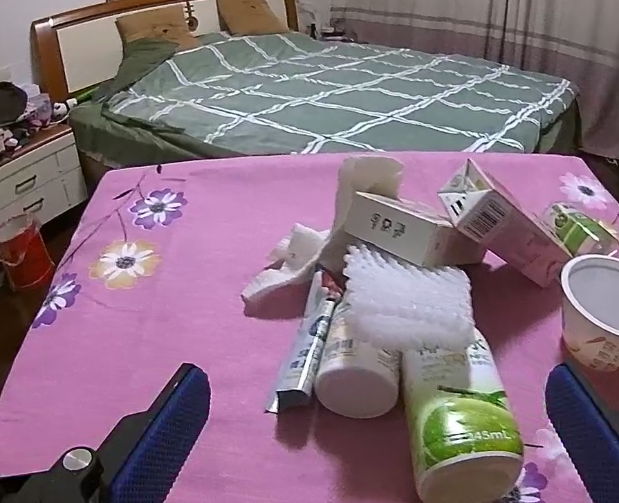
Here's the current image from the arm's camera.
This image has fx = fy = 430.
Input: Which is nearer to us in this shot, the nightstand at (24, 179) or the tube at (306, 344)?
Output: Going with the tube.
Input: If you measured from the camera, would the bed at (321, 102) or the white bottle at (355, 372) be closer?
Output: The white bottle is in front.
Input: camera to point (516, 399) distance pls
Output: Somewhere near 23.6 cm.
Input: Please determine whether the green bottle at (460, 421) is closer to the camera than the pink tablecloth at (168, 323). True or false?
Output: true
Input: What's the camera's distance to point (205, 59)?
Output: Approximately 199.2 cm.
Input: Please report how much more distance separates the camera from point (83, 112) than from the white tub at (617, 314).
Output: Estimated 144.4 cm.
Input: Point (447, 367) is how far from the camera?
Output: Somewhere near 20.3 cm.
